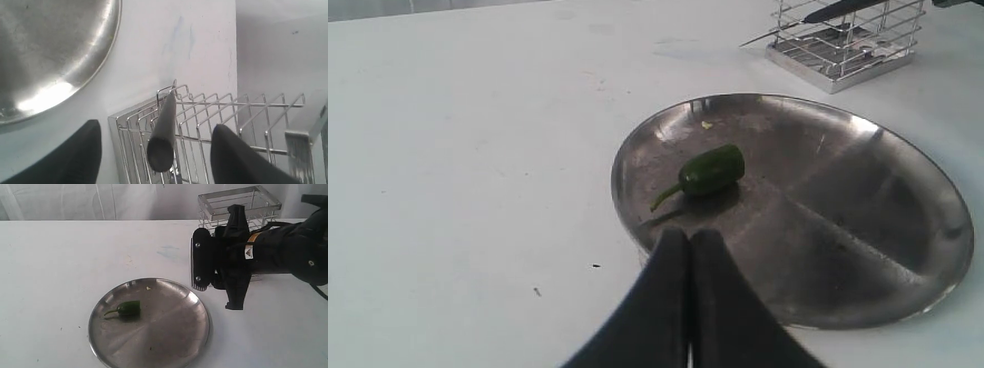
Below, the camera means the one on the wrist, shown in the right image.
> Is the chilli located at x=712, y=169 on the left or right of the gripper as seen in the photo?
right
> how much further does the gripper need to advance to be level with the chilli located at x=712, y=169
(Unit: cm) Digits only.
26
